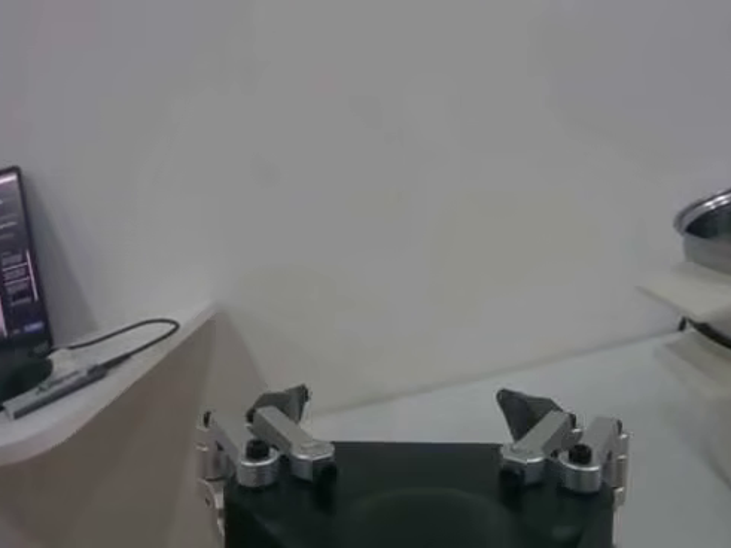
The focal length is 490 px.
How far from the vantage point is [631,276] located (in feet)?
2.054

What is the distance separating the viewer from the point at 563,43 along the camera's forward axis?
58.6cm

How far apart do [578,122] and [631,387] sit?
1.063 ft

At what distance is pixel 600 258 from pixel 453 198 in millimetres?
207

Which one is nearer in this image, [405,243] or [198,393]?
[405,243]

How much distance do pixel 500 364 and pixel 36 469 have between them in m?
0.753

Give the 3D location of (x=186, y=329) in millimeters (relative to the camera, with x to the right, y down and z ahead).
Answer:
(-218, 68, 606)

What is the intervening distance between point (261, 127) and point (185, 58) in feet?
0.425

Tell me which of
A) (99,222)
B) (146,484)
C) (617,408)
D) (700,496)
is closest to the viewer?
(700,496)

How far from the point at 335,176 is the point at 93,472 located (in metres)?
0.609

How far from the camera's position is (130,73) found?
654 millimetres

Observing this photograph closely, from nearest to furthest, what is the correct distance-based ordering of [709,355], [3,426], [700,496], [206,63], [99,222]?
1. [709,355]
2. [700,496]
3. [3,426]
4. [206,63]
5. [99,222]

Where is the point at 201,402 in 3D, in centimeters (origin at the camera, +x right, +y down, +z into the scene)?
(-24.2, 19.1, 73.3)

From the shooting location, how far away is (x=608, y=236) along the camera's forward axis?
620mm

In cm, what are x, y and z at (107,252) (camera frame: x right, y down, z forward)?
(-36.2, -3.0, 70.3)

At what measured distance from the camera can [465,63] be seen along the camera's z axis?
60.2 centimetres

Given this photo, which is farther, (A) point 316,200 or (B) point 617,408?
(A) point 316,200

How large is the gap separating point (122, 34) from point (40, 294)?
363 millimetres

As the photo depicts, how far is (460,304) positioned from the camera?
656mm

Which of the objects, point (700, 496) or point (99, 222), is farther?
point (99, 222)

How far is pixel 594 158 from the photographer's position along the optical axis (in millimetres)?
605

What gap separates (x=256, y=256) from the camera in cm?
67.7

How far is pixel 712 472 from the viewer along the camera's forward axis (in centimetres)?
39.6
